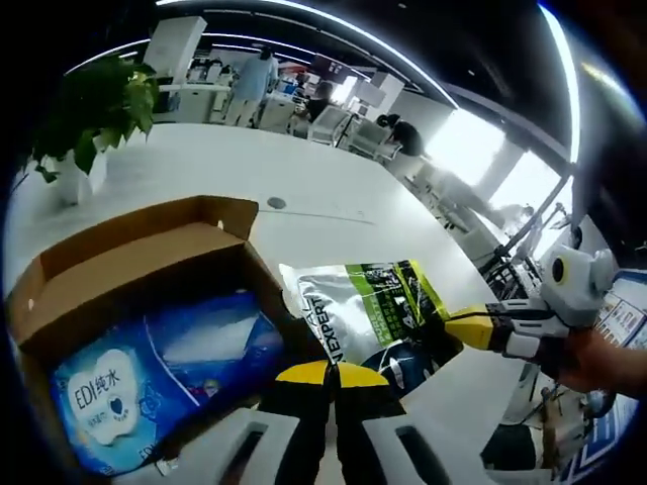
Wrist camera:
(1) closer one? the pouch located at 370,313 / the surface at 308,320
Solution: The surface at 308,320 is closest.
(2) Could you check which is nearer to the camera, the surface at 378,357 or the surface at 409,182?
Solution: That would be the surface at 378,357.
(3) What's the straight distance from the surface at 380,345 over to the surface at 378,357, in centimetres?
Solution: About 1.0 cm.
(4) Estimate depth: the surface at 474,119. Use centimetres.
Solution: Its depth is about 305.7 cm.
